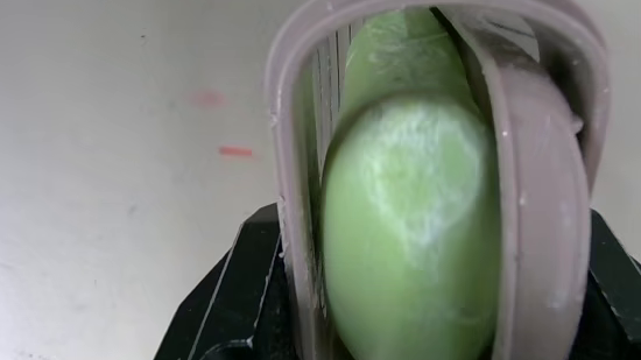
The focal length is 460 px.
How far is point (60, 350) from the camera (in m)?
0.17
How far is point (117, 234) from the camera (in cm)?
16.1
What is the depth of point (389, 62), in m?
0.07
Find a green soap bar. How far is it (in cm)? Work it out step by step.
Location: (410, 200)
Opposite edges: (321, 211), (499, 205)
Span in the image = √((499 - 321)² + (211 - 205)²) = 178 px
Physical span ≈ 2.3 cm
Distance = focal length × physical span / span in the image = 460 × 2.3 / 178 = 5.9 cm
